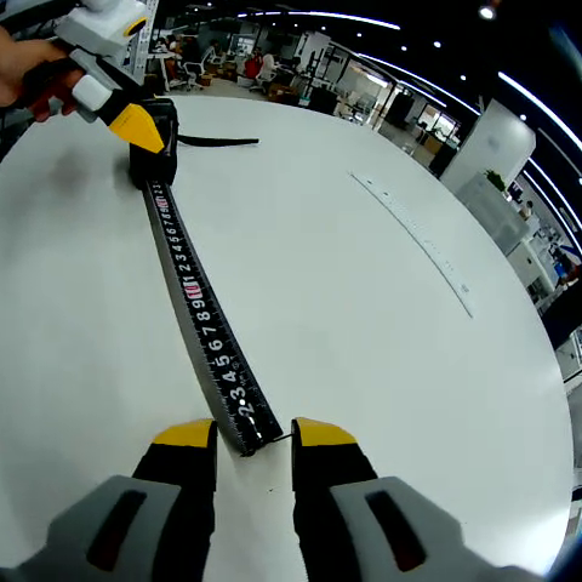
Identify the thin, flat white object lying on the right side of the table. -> A white ruler
Jaw opening for the object seen at column 198, row 304? No need to be exact. Write numbers in words. -> Three centimetres
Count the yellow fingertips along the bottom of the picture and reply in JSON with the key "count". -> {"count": 2}
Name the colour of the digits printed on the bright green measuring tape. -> The measuring tape is actually black, and its digits are mostly white.
